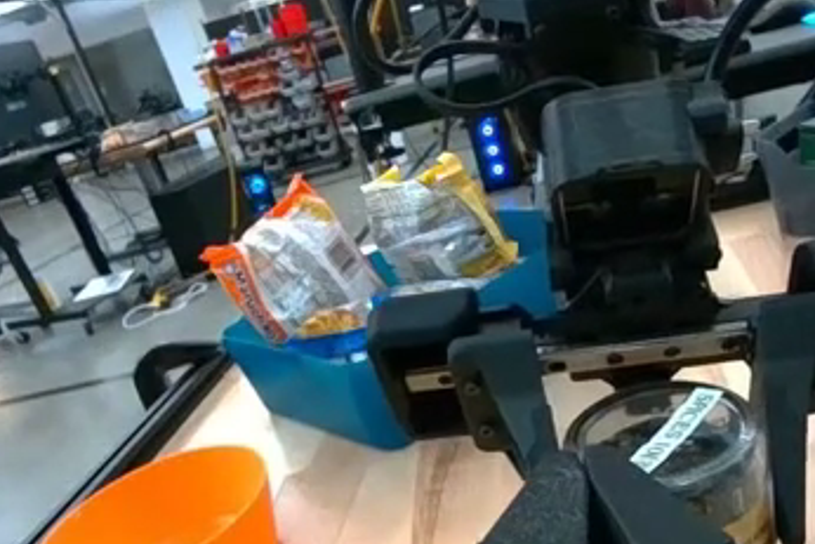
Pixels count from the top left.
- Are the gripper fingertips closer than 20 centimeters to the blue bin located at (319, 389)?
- no
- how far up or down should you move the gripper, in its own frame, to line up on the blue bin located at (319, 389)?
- 13.7 centimeters down
